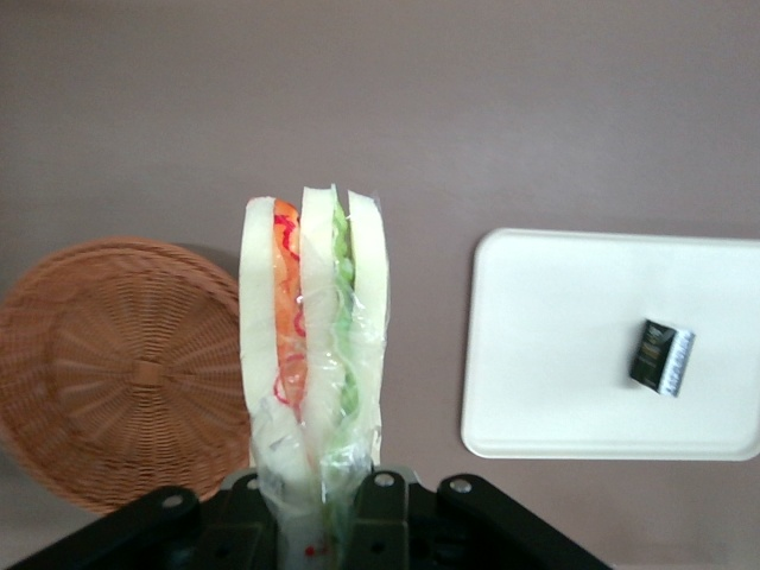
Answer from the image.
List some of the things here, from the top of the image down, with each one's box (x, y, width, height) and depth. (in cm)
- white tray: [462, 229, 298, 232], 52.4 cm
- brown wicker basket: [0, 238, 249, 275], 49.0 cm
- small black box: [629, 321, 67, 76], 50.1 cm

